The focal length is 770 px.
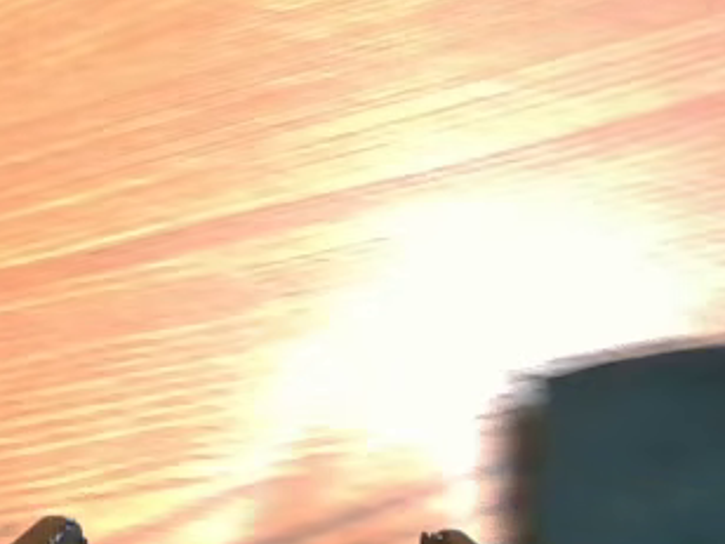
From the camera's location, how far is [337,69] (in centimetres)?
28.3

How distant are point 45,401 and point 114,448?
31 millimetres

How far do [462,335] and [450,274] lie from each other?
21 mm

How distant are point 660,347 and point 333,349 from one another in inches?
3.93

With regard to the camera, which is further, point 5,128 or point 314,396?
point 5,128

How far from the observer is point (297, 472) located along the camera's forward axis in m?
0.243

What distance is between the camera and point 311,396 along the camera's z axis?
0.818 feet

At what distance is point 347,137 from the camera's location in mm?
275

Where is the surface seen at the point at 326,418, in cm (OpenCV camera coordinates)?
(-1.2, 4.7, 24.7)

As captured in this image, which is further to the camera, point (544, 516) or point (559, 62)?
point (559, 62)

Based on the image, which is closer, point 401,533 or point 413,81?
point 401,533

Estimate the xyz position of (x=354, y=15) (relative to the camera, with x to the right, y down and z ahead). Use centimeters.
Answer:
(-0.4, -9.5, 28.8)

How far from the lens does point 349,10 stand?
289mm

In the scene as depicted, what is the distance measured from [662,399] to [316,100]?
151 millimetres

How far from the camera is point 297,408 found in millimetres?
249

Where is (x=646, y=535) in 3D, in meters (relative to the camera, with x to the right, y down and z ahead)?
(0.081, 0.076, 0.231)

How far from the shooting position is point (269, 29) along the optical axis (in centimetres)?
29.0

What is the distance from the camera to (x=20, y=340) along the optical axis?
0.861 ft

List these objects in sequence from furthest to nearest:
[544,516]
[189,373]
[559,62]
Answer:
[559,62]
[189,373]
[544,516]

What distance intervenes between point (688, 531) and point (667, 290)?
7.1 cm

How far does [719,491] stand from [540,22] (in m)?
0.163

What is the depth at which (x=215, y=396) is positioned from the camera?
0.826ft

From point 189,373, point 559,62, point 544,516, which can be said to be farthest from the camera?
point 559,62
